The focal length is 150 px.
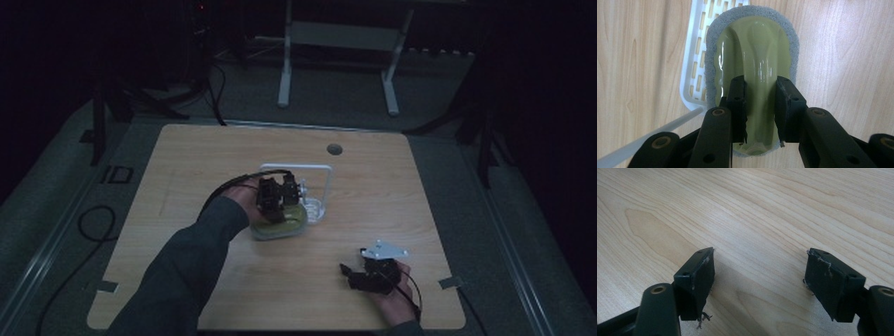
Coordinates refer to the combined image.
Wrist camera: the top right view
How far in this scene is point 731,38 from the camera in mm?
109

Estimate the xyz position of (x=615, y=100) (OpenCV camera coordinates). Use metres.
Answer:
(-0.206, 0.026, 0.239)

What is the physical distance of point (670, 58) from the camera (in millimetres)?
215

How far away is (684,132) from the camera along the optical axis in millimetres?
227

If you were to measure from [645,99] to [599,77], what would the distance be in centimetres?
8.4

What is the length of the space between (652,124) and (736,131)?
21.2 cm

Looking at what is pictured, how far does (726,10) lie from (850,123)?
0.696 feet

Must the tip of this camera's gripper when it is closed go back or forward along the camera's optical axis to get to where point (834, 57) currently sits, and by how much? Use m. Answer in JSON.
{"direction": "forward", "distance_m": 0.069}

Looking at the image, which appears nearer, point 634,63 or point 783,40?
point 783,40

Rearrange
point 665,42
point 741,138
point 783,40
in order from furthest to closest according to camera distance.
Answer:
point 665,42 → point 783,40 → point 741,138

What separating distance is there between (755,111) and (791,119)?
0.025 meters

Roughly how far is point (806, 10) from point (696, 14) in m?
0.138

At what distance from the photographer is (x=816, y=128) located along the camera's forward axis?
0.203 ft

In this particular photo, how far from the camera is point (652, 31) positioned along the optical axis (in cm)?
21.5

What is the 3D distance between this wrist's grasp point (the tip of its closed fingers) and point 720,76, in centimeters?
3.3

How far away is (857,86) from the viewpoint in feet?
0.599

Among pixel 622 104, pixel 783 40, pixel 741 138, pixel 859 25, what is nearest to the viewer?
pixel 741 138

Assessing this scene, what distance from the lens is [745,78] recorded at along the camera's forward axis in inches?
3.84

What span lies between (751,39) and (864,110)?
177 mm

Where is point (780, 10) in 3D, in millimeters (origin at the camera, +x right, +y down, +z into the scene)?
(43, -91, 187)

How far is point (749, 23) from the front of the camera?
0.325 feet

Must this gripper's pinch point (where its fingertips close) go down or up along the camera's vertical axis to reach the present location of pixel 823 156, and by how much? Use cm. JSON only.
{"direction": "down", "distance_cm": 1.8}

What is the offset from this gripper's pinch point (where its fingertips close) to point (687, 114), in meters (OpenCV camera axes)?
(-0.069, 0.025, 0.043)

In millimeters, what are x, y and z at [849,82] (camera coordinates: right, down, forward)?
(126, -1, 183)

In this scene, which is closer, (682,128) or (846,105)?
(846,105)

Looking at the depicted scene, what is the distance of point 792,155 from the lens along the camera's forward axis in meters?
0.203

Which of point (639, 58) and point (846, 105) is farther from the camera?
point (639, 58)
